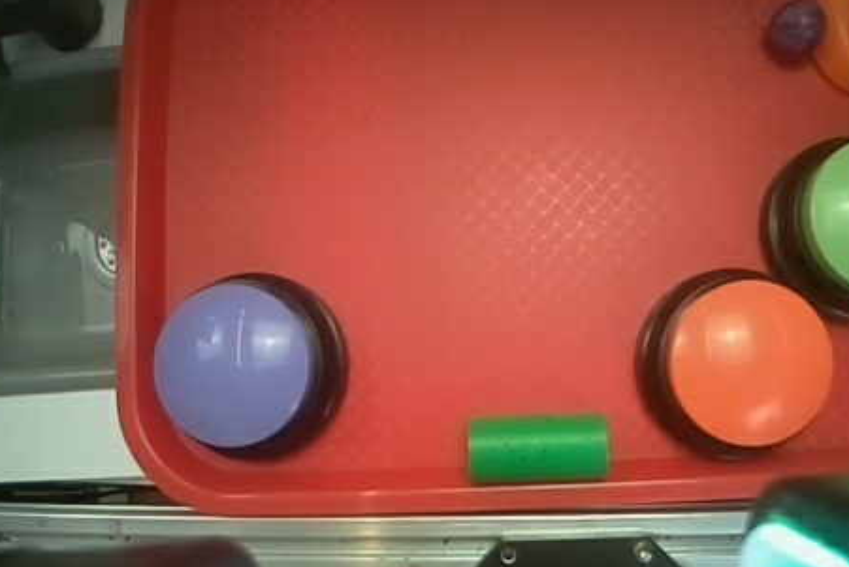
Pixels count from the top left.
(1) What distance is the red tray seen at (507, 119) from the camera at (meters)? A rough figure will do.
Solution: approximately 0.30 meters
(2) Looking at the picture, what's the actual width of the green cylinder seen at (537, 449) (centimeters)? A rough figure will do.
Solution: approximately 3 centimeters
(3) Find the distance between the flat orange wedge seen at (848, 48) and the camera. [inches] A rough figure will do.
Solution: approximately 12 inches
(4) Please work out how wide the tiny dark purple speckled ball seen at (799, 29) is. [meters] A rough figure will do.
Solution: approximately 0.03 meters
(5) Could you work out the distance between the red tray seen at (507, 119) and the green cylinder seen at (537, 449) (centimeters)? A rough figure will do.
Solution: approximately 16 centimeters
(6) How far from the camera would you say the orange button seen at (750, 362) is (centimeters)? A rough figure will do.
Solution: approximately 26 centimeters
